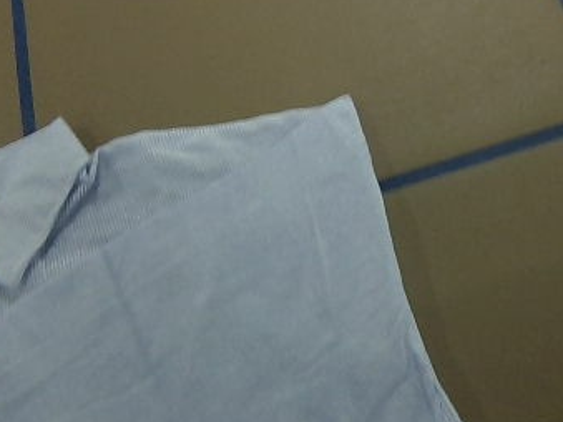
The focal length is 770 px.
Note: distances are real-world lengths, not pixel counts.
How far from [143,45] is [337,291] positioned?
0.24 metres

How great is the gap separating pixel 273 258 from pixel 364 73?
0.14 metres

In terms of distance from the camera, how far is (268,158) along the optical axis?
1.701 ft

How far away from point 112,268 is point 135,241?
22 mm

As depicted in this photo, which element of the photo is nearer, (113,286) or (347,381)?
(347,381)

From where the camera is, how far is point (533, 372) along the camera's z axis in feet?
1.45

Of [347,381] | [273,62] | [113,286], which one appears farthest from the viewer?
[273,62]

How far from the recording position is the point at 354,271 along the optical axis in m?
0.48

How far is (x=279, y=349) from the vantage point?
0.47 m

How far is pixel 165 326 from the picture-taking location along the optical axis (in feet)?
1.61

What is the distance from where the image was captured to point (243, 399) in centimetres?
46.9

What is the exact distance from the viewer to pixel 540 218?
1.535 feet

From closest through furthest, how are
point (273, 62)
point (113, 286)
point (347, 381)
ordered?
point (347, 381), point (113, 286), point (273, 62)

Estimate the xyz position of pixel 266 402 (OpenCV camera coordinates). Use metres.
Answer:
(-0.008, 0.111, 0.466)

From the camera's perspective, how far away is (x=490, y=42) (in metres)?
0.51

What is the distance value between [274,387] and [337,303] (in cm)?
6.1

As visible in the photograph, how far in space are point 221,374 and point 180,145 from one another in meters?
0.16

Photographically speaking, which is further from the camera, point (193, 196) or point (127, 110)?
point (127, 110)

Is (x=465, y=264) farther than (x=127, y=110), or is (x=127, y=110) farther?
(x=127, y=110)

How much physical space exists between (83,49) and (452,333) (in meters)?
0.34

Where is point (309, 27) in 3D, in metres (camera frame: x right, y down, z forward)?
(0.020, -0.133, 0.549)

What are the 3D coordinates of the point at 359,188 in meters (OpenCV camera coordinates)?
(0.051, -0.014, 0.497)

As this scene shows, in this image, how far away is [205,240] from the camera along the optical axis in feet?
1.67
